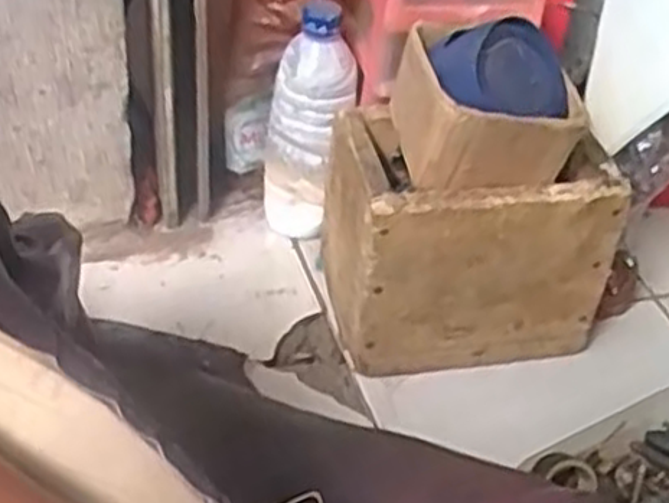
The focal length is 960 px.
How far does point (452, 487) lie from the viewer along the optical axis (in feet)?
1.736

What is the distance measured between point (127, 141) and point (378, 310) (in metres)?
0.260

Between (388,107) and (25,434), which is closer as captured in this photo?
(25,434)

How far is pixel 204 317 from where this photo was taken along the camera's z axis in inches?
31.19

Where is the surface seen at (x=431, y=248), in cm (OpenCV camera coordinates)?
(7.0, -0.2, 69.0)

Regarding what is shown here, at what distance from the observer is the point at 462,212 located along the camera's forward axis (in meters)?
0.677

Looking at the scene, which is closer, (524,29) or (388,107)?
(524,29)

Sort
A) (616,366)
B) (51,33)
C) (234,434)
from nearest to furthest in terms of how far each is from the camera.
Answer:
(234,434), (51,33), (616,366)

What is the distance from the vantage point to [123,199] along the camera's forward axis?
84.0cm

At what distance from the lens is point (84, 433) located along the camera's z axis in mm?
349

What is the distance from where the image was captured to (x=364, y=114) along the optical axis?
762 millimetres

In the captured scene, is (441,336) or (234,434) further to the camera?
(441,336)

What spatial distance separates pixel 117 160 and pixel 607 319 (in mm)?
446

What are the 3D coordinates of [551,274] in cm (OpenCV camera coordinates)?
(16.6, 1.8, 73.3)

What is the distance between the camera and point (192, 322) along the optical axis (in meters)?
0.781

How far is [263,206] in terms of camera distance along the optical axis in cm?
91.0

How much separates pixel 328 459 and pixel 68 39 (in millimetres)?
377

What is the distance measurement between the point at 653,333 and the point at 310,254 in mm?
311

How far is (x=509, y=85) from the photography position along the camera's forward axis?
661 mm

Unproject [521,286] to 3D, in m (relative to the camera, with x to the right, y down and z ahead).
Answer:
(0.143, 0.026, 0.734)

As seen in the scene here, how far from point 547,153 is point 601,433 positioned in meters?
0.195

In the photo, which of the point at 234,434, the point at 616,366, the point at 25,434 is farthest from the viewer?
the point at 616,366

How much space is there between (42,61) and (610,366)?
52.1 centimetres
